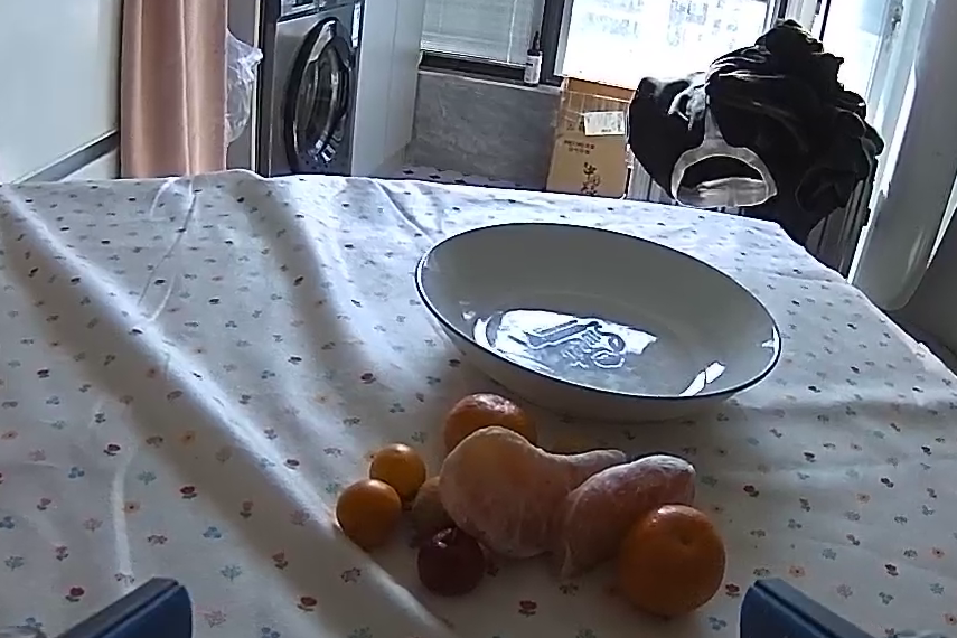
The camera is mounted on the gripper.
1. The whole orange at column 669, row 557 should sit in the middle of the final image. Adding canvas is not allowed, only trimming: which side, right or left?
left
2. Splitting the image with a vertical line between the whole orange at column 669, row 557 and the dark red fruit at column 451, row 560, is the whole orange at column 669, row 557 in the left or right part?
right
